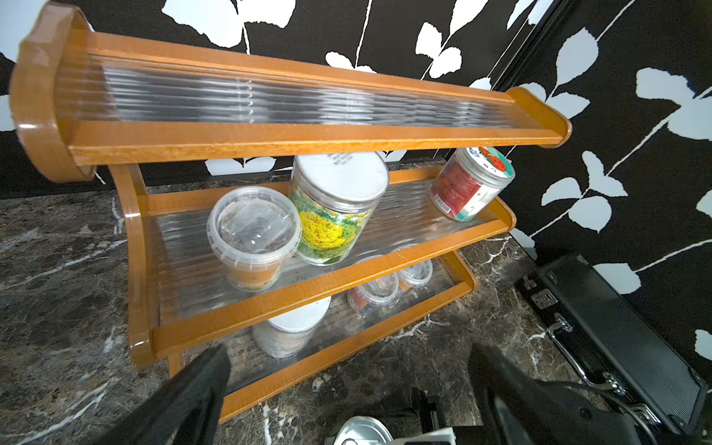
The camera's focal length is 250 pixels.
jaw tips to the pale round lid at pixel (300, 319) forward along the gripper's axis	12cm.
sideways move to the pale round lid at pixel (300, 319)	Left 5cm.
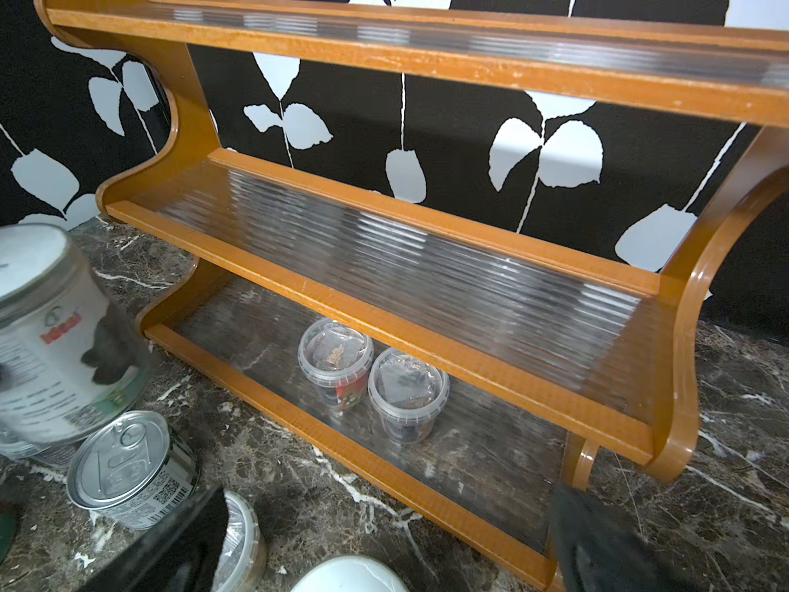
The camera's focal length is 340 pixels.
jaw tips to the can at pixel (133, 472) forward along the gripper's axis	12cm.
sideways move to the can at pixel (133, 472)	Left 20cm.
